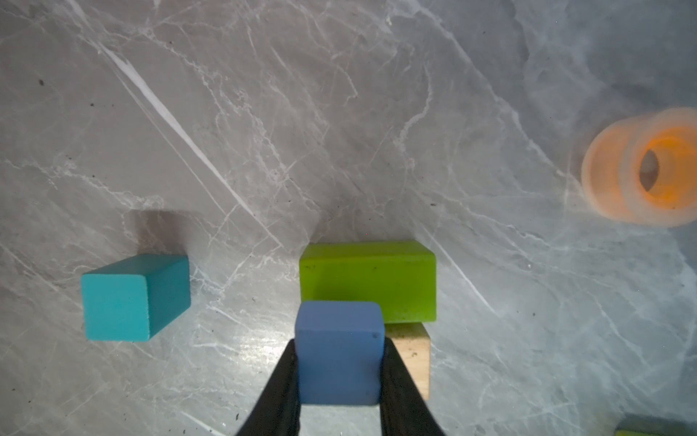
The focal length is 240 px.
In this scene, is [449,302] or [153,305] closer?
[153,305]

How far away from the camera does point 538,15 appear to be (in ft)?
0.41

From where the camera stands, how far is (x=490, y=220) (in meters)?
0.14

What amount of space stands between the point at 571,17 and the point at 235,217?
0.660 ft

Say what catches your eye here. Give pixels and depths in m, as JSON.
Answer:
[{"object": "tan brick", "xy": [413, 354], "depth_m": 0.111}, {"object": "lime green brick", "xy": [367, 281], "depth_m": 0.107}]

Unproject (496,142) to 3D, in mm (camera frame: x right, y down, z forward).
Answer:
(84, -34, 131)

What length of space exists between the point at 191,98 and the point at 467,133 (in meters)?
0.15

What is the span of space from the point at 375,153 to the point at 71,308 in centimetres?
19.4

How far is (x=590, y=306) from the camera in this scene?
0.14m

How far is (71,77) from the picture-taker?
130 millimetres

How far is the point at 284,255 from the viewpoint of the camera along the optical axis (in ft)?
0.45

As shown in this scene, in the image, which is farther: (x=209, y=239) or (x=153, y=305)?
(x=209, y=239)

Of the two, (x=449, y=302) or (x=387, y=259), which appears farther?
(x=449, y=302)

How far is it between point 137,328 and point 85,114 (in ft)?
0.36

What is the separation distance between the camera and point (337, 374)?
81 mm

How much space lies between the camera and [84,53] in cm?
12.9

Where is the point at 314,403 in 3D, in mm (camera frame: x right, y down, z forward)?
(-9, 61, 83)

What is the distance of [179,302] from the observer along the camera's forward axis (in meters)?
0.13
